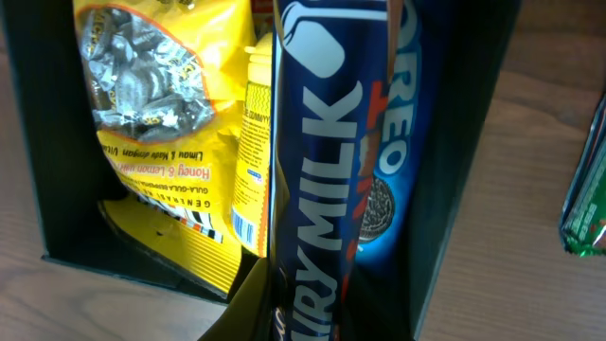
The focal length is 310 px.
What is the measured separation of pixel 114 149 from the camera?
16.8 centimetres

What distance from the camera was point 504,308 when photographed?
20.7 cm

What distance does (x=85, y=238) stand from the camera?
0.587 feet

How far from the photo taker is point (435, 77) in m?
0.14

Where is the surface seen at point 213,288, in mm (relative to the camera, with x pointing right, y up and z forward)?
(-42, -58, 150)

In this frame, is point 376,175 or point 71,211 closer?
point 376,175

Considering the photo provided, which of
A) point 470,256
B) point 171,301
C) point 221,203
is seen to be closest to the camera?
point 221,203

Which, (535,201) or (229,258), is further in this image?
(535,201)

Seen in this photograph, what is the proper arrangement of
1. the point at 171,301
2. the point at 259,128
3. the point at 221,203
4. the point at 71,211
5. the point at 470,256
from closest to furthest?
the point at 259,128 → the point at 221,203 → the point at 71,211 → the point at 470,256 → the point at 171,301

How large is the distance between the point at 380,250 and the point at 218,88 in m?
0.11

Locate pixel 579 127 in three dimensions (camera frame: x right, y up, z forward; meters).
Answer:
(0.153, 0.023, 0.167)

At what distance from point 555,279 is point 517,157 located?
0.285ft

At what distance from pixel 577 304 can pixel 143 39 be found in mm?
292

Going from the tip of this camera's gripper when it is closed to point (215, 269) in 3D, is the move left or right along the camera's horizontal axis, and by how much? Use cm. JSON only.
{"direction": "left", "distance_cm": 4.2}

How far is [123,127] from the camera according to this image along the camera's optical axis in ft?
0.54

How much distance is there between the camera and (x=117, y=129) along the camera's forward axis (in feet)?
0.54

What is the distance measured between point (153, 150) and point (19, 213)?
21.2 cm

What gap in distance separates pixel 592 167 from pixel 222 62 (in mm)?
196

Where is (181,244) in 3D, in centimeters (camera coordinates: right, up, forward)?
(-6.5, -4.1, 16.6)

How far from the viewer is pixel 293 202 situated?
0.06 m

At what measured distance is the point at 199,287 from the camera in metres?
0.15

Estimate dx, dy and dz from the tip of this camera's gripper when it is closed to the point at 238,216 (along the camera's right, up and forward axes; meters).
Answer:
(-0.028, 0.014, 0.044)

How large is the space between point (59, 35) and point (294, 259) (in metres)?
0.17

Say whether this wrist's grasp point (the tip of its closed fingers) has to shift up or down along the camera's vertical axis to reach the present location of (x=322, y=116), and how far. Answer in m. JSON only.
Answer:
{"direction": "up", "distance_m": 0.044}

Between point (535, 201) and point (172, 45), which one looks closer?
point (172, 45)

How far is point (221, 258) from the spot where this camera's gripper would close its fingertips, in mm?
73

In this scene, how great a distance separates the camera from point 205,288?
0.15 metres
